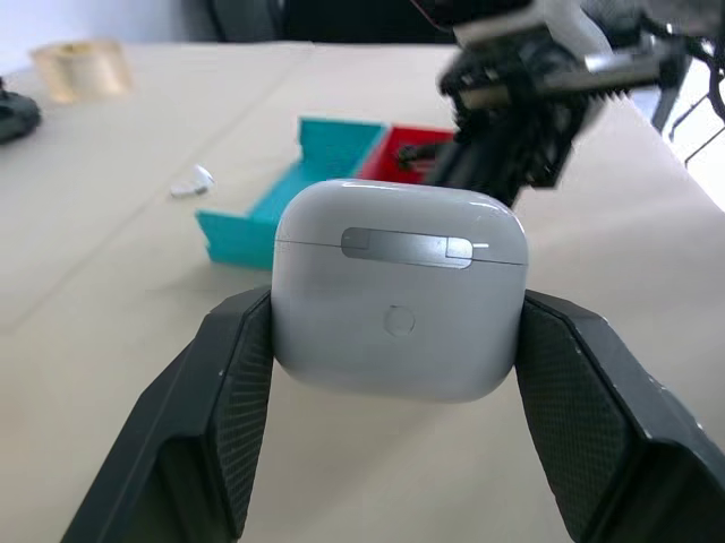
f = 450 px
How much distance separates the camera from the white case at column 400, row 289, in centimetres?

8.9 cm

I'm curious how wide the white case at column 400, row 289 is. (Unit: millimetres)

52 mm

